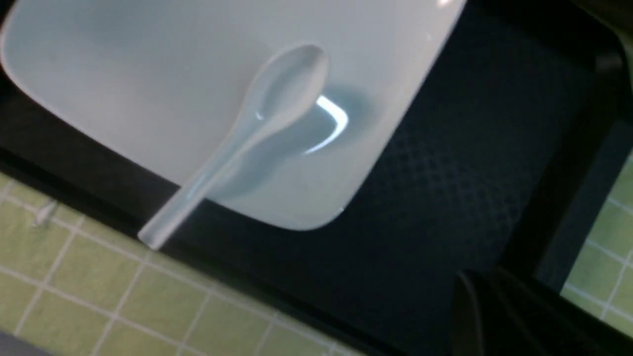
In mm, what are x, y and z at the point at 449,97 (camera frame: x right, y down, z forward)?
(93, -67, 338)

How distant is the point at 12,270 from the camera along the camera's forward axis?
0.939ft

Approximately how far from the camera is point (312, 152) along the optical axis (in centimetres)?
31.8

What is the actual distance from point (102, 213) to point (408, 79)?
0.736ft

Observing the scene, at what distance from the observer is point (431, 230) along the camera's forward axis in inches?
13.16

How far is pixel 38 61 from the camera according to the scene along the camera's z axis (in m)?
0.281

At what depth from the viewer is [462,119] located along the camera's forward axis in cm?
34.0

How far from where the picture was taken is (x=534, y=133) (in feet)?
1.149

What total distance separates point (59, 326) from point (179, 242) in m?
0.091

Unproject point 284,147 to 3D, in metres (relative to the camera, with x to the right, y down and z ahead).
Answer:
(-0.029, -0.027, 0.316)

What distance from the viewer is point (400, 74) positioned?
31.8cm

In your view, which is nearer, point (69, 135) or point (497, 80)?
point (69, 135)

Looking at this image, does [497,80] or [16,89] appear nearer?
[16,89]

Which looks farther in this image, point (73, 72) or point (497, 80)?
point (497, 80)

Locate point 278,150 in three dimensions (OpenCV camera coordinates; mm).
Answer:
(-33, -25, 315)

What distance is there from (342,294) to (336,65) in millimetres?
165

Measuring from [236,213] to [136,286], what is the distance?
0.265ft

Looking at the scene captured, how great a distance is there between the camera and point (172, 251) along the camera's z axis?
0.300 m

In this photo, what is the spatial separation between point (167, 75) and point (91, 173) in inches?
3.21

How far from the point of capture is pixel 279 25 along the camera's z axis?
0.315 meters

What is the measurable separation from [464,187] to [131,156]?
0.237 metres
